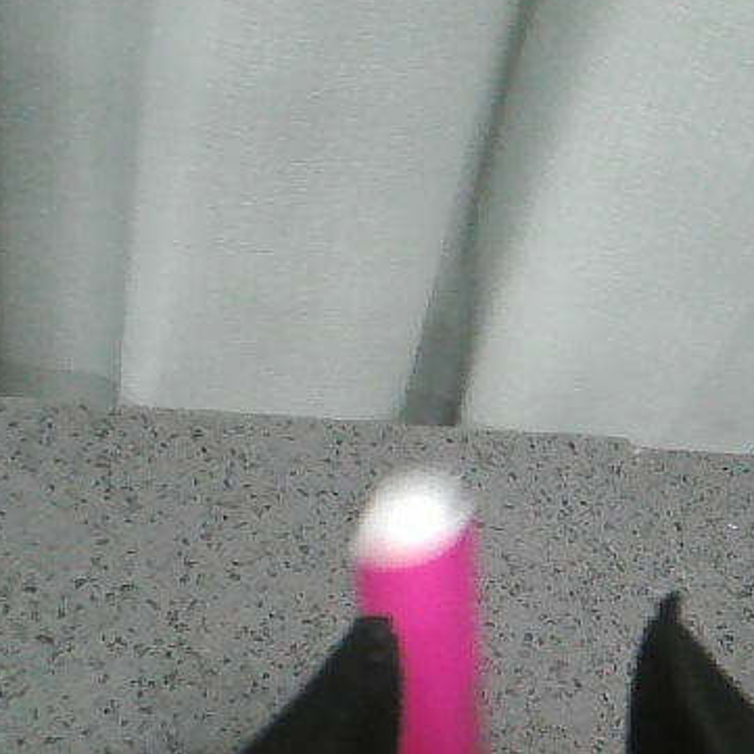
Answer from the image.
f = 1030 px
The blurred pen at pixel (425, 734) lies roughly 3 centimeters from the fingertips.
